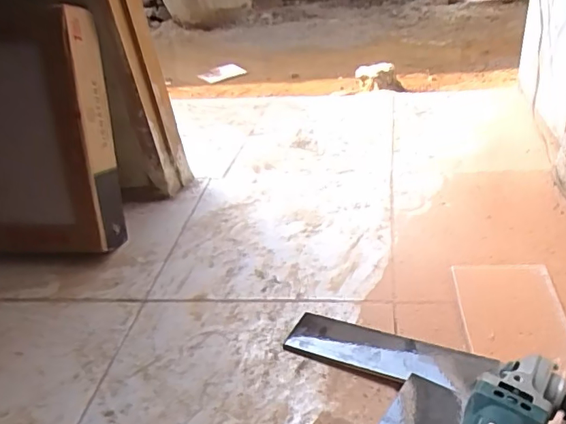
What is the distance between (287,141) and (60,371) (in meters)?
0.827

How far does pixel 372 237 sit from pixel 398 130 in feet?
1.934

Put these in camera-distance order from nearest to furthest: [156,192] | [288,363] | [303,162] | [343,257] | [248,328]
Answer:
1. [288,363]
2. [248,328]
3. [343,257]
4. [156,192]
5. [303,162]

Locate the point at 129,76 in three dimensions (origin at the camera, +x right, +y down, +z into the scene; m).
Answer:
(-0.279, -0.246, 0.966)

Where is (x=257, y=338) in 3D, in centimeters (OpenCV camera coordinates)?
(-3.7, 18.6, 72.0)

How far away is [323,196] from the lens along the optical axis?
1038 mm

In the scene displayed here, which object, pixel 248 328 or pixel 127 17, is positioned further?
pixel 127 17

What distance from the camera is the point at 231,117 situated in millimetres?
1587

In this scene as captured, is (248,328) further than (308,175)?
No

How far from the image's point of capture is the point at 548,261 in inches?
30.57

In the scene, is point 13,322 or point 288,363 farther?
point 13,322

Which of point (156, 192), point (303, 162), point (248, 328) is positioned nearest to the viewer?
point (248, 328)

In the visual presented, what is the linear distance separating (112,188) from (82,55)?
8.93 inches

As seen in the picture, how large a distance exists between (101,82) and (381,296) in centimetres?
61.0

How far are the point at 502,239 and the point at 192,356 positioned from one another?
0.547 metres

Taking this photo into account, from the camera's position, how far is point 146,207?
3.580ft

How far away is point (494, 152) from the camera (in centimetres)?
119.5

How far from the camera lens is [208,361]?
0.697m

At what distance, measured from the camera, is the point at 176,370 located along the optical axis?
0.691 metres

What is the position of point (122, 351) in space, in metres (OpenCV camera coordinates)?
(-0.237, 0.208, 0.745)

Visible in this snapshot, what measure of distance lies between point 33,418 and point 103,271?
1.041 ft

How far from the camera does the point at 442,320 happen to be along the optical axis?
2.273 ft

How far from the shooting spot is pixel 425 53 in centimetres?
250.2
